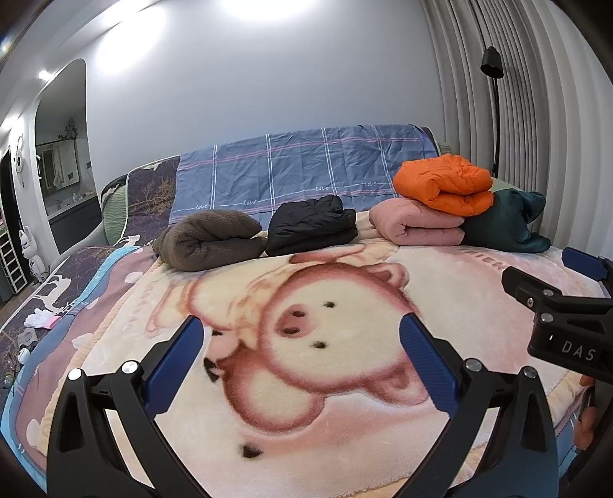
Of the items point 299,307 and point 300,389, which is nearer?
point 300,389

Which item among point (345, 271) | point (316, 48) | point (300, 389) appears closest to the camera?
point (300, 389)

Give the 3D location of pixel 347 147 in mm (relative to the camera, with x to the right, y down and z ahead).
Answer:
(235, -532, 1126)

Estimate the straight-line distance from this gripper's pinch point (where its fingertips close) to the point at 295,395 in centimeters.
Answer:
16.2

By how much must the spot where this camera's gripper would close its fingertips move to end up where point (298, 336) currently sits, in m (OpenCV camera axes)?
(-0.005, 0.086, 0.183)

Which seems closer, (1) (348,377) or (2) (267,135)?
(1) (348,377)

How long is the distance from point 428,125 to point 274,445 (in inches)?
66.05

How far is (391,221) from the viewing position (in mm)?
515

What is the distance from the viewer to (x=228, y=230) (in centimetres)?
57.1

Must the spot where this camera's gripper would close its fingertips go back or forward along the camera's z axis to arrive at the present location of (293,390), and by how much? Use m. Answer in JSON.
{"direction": "forward", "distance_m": 0.106}

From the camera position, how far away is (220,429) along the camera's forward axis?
0.190 metres

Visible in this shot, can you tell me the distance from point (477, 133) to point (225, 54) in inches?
61.95

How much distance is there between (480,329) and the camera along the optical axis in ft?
0.809

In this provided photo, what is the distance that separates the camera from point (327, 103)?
1.162 meters

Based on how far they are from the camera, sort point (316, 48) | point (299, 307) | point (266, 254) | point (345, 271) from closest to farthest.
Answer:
point (299, 307), point (345, 271), point (266, 254), point (316, 48)

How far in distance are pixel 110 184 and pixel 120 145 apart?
0.969 ft

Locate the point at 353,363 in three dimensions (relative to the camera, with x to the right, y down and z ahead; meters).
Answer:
(0.062, 0.138, 0.261)

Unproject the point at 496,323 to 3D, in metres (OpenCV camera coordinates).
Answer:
(0.283, 0.106, 0.244)

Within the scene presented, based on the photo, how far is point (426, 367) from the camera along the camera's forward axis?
76 mm

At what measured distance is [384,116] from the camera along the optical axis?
1196mm

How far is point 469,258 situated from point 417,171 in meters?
0.260

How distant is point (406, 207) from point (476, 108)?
109.8cm

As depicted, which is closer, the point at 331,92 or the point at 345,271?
the point at 345,271

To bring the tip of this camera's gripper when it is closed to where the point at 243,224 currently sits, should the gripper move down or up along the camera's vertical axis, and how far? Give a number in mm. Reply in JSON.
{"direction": "up", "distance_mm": 101}

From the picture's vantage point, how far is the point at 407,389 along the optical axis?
0.696 ft

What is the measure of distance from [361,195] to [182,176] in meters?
0.940

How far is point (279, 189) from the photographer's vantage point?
1.111 meters
